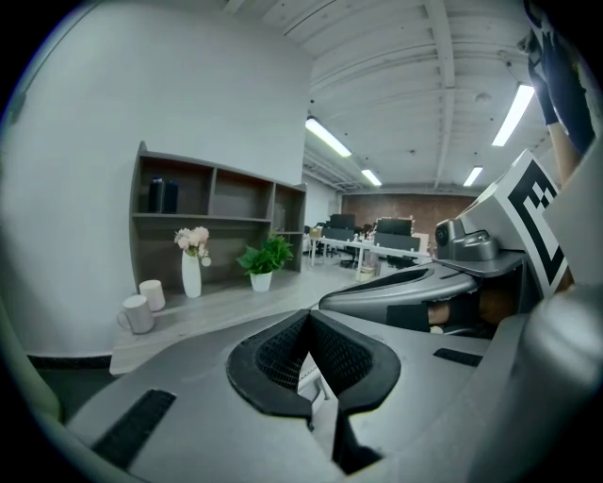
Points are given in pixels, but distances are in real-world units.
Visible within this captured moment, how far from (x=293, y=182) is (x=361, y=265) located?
228.4 cm

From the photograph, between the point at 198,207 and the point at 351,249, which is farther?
the point at 351,249

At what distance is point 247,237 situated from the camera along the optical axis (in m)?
0.79

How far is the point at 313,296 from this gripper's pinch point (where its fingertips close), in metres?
0.58

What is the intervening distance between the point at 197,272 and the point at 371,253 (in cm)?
281.1

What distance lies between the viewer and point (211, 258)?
0.66 metres

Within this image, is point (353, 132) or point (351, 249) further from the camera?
point (351, 249)

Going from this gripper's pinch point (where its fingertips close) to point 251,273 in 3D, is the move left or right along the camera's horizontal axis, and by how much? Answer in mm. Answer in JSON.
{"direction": "left", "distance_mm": 240}

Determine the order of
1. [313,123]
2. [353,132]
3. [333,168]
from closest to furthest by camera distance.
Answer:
[313,123]
[353,132]
[333,168]

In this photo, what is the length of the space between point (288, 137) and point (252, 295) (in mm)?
1042

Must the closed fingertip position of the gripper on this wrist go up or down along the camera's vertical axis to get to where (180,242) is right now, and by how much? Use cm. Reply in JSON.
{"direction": "up", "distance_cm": 4.8}

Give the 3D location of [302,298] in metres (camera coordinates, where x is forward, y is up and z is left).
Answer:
(0.626, -0.263, 0.005)

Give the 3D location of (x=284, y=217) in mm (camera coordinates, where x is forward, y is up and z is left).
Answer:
(935, 159, 132)

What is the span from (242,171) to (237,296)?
1.877ft

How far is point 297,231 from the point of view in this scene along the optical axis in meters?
0.96

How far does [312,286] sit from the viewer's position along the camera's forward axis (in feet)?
2.50

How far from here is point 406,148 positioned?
89.23 inches

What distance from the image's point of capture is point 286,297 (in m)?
0.62

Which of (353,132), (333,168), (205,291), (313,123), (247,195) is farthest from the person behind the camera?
(333,168)

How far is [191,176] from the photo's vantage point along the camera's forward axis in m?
0.52

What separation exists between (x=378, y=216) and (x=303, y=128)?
15.186 ft

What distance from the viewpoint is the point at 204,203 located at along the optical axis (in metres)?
0.57

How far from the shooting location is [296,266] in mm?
976

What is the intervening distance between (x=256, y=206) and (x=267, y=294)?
503mm

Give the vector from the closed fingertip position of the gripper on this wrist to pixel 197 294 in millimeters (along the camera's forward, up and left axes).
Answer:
(391, -174, 459)

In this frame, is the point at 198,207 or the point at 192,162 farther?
the point at 198,207

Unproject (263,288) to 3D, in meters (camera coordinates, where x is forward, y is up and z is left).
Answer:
(0.641, -0.222, 0.191)
